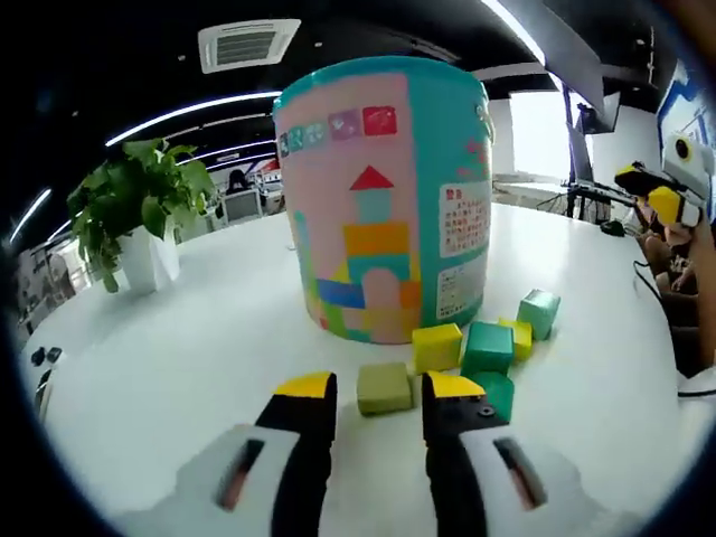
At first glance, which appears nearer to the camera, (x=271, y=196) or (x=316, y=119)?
(x=316, y=119)

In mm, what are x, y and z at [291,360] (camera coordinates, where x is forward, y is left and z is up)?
(168, 64, -69)

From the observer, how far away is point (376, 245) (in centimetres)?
14.5

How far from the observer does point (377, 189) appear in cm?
13.1

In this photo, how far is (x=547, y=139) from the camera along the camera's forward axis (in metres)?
2.984

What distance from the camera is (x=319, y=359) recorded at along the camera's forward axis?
16.9cm

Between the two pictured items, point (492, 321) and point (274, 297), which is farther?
point (274, 297)

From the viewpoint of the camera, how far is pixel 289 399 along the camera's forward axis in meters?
0.081

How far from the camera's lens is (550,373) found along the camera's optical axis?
12.2cm

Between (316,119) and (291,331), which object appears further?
(291,331)

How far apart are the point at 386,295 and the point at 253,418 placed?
0.408ft

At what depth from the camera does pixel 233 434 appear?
1.98 inches

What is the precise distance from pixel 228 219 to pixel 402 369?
2.712 meters

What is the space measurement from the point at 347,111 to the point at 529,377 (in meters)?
0.207

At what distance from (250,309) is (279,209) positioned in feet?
9.236

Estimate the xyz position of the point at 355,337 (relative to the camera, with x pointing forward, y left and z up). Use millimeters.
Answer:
(184, 15, -52)

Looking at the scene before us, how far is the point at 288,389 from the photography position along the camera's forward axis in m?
0.088

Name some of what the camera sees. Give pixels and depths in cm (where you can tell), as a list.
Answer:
- dark teal block (493, 394): 10.5 cm
- olive block (385, 388): 12.2 cm
- white table (168, 358)
